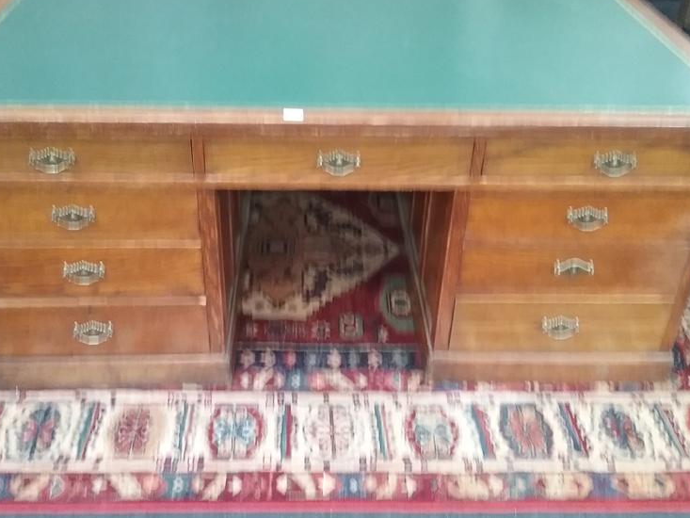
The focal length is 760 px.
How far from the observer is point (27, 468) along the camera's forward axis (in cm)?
150

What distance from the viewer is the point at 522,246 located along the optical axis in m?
1.51

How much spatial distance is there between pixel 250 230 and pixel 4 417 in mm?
863

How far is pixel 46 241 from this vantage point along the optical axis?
56.8 inches

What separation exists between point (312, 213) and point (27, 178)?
3.55 ft

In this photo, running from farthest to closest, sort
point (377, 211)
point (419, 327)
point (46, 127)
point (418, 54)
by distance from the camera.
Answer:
point (377, 211)
point (419, 327)
point (418, 54)
point (46, 127)

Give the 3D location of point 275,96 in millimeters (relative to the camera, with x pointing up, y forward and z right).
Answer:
(284, 1319, -122)

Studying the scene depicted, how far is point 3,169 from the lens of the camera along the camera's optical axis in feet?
4.35

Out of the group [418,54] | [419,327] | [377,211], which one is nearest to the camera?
[418,54]

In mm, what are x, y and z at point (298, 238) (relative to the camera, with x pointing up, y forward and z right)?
(59, 2194, -134)

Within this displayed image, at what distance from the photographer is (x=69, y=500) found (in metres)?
1.44

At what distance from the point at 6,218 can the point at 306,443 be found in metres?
0.73

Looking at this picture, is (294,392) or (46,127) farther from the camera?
(294,392)

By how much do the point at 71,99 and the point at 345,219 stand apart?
3.66ft

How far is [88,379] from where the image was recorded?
1653 millimetres

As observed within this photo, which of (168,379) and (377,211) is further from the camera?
(377,211)

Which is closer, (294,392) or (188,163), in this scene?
(188,163)

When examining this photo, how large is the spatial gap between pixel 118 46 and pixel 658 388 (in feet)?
4.57

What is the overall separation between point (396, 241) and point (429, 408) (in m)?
0.65

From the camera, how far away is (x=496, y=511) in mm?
1464

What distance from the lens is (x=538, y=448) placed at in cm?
159

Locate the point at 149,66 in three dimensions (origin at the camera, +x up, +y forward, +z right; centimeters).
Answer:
(36, 142, -37)

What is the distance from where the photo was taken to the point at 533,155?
136 cm
